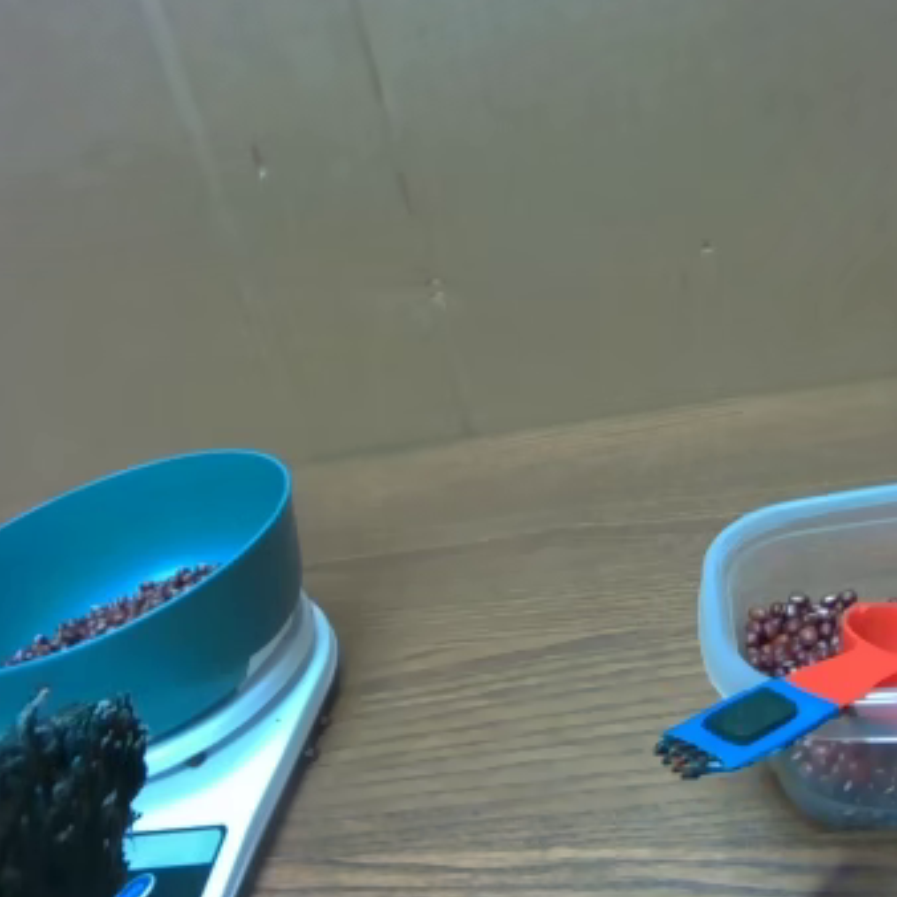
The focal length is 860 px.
claw alignment to the white scale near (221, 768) (cm; count right and up as positive) = [-14, -20]
the bowl near (192, 508) side relative to gripper (left/right) = left
gripper approach distance the bowl near (192, 508) (cm) = 32
fingertip plane to the white scale (cm) = 19
